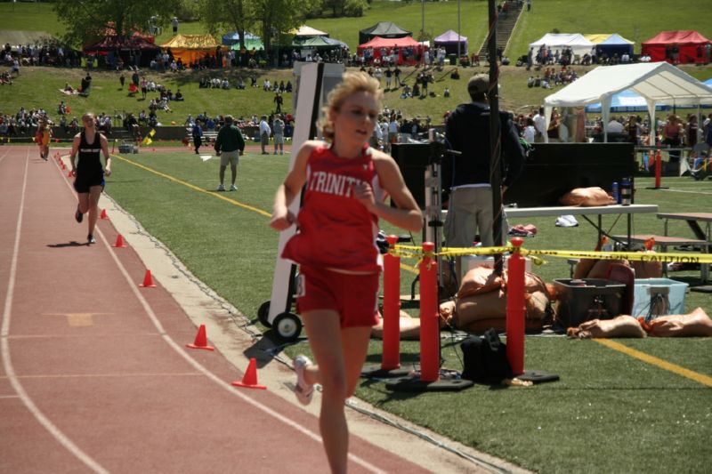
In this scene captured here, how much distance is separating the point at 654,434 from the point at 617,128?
32712 mm

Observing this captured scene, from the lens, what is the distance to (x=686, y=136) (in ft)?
129

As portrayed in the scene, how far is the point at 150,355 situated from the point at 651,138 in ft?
105

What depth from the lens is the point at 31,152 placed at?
193ft

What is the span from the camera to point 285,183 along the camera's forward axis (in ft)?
19.2

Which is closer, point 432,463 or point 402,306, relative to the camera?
point 432,463

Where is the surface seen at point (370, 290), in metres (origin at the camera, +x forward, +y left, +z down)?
(5.64, -0.07, 0.26)

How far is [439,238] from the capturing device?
9508mm

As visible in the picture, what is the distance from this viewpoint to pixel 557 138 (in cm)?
3934

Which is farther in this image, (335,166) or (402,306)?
(402,306)

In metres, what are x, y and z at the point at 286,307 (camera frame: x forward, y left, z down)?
(10.47, 0.64, 0.64)

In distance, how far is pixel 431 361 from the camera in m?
8.37

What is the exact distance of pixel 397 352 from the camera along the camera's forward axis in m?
8.91

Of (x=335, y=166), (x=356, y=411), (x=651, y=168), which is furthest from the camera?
(x=651, y=168)

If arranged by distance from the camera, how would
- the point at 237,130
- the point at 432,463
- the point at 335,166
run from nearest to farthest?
the point at 335,166, the point at 432,463, the point at 237,130

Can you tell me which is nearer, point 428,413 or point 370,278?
point 370,278

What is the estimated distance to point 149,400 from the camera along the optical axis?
824cm

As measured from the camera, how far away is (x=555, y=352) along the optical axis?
962 cm

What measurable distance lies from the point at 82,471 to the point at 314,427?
66.4 inches

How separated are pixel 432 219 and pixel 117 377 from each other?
285 cm

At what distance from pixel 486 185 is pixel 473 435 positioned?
4.52m

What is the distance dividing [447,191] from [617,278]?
1.94 meters

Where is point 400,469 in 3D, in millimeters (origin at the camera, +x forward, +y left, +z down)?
(6531, -252, 1328)
